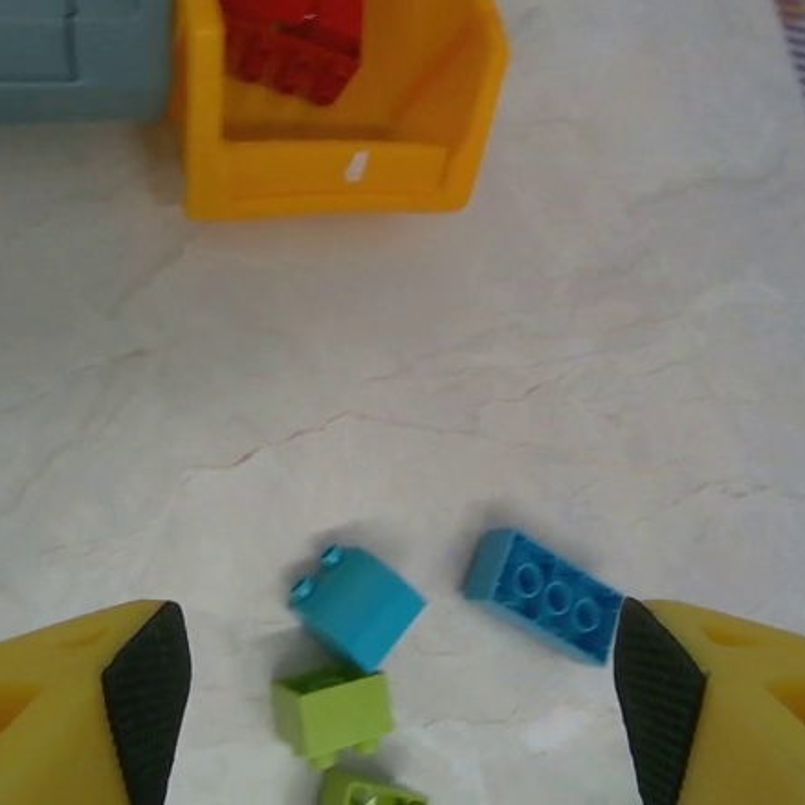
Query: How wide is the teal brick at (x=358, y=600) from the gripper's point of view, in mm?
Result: ~40 mm
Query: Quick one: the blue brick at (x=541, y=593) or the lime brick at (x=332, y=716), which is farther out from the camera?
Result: the blue brick
